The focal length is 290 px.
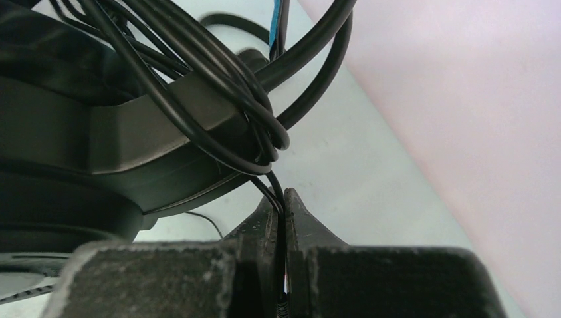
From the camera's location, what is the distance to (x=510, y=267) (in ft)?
1.607

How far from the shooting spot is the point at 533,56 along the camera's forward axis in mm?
386

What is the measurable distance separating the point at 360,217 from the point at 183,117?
40.7 cm

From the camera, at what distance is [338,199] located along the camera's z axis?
1.454 feet

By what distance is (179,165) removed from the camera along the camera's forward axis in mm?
94

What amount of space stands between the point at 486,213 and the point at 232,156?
0.560 meters

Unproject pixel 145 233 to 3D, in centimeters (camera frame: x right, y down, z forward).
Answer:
(-14.7, 8.2, 31.2)

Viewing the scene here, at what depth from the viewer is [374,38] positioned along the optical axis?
554 millimetres

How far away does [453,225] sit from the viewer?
526mm

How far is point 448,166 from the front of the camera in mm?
519

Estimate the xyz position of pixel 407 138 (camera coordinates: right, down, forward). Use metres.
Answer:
(0.252, -0.040, 0.565)

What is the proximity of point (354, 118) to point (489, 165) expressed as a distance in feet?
0.778

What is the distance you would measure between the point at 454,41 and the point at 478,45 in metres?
0.036

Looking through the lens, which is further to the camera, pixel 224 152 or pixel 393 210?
pixel 393 210

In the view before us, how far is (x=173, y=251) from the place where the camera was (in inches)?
1.35

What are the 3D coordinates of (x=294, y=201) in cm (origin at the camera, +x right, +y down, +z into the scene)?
(0.6, 1.7, 11.8)

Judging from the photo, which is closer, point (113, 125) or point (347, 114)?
point (113, 125)

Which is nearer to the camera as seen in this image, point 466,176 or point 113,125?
point 113,125

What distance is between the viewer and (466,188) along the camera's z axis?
50.7 centimetres

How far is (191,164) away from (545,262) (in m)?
0.598

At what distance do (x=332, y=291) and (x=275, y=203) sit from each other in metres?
0.087
